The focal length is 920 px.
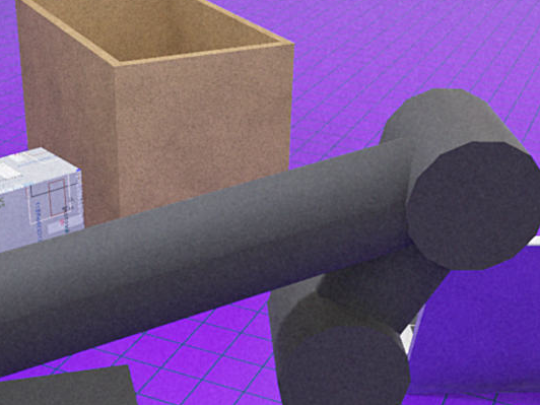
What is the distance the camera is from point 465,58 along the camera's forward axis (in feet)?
5.61

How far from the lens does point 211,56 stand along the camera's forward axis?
91.7cm

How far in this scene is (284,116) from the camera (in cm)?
99.3

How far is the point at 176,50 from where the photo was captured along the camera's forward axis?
119.2 centimetres

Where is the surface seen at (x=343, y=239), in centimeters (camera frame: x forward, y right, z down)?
(43.6, 3.5, 1.7)

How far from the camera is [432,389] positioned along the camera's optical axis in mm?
785

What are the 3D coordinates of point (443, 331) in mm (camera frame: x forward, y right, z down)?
(721, 137, 102)

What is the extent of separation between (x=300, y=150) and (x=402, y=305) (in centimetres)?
80.6

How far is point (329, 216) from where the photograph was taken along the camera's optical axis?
1.418 feet

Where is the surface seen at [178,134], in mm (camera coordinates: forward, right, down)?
(933, -92, -69)

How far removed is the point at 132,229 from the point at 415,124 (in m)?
0.15

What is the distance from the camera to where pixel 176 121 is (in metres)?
0.93

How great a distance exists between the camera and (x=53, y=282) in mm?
405

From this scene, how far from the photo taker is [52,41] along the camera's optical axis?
39.75 inches
